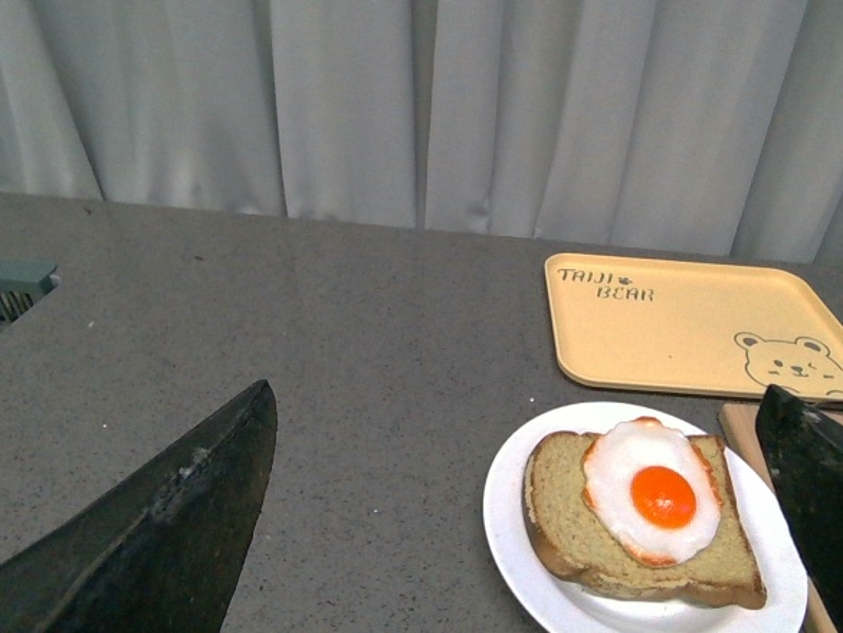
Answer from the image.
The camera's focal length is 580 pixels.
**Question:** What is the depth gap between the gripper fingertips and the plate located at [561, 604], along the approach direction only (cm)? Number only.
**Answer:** 11.4

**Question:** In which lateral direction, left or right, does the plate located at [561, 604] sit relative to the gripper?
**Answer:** right

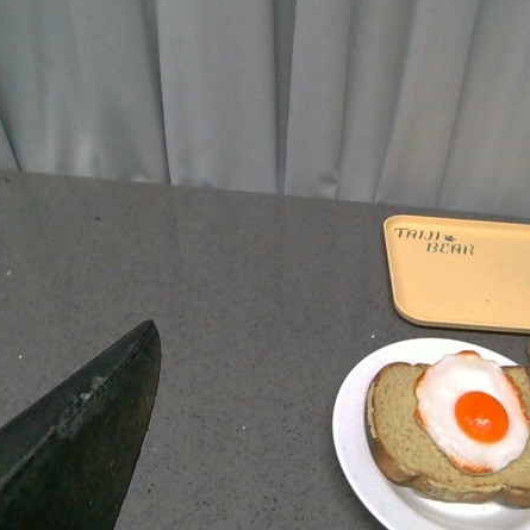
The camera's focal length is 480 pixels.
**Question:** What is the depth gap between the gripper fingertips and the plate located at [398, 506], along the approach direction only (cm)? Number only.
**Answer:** 11.4

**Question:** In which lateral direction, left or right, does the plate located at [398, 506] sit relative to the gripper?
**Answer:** right

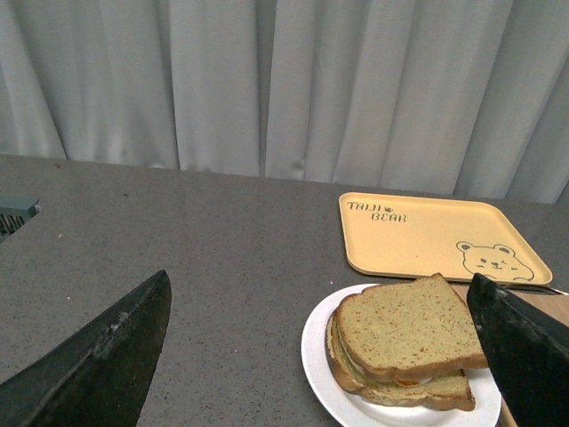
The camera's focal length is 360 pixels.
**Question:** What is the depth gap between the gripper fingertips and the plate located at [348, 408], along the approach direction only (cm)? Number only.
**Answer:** 11.5

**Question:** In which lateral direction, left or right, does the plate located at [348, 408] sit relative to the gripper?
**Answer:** right

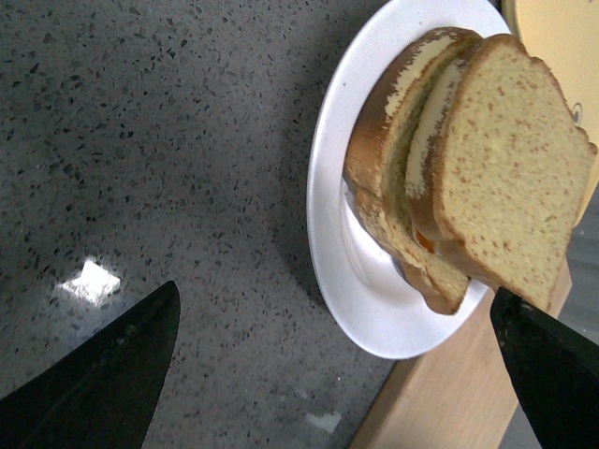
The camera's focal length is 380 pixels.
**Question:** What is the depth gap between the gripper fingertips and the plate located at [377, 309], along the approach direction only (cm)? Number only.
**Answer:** 6.9

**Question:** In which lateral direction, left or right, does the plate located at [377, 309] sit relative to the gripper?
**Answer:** right

